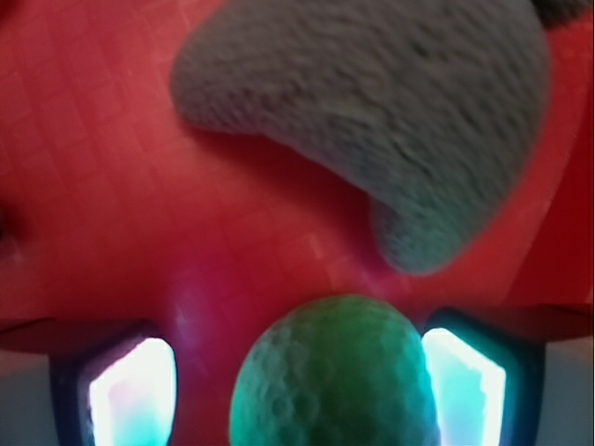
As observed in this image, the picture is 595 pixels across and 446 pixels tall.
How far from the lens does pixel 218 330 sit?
76mm

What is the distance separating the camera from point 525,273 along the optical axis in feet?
0.264

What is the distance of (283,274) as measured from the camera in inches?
2.96

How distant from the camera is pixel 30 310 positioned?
0.226ft

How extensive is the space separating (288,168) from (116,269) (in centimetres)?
4.6

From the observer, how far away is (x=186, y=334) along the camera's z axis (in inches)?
2.96

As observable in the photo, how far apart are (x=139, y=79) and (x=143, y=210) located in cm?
2.8

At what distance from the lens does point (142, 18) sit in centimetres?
6.0

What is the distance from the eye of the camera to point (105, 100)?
0.063 m

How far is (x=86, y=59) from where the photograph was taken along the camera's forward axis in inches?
2.38

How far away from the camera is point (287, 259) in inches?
2.93

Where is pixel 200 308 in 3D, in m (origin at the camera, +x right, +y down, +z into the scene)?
(-0.020, 0.020, 0.074)

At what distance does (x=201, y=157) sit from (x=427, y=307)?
6.9cm

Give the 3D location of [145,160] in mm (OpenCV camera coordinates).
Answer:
(-30, -15, 66)

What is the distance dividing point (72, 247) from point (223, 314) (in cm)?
3.8

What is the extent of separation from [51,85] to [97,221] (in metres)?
0.030

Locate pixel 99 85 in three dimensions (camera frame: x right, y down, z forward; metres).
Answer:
(-0.039, -0.030, 0.062)

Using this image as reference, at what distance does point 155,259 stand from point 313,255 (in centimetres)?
3.7
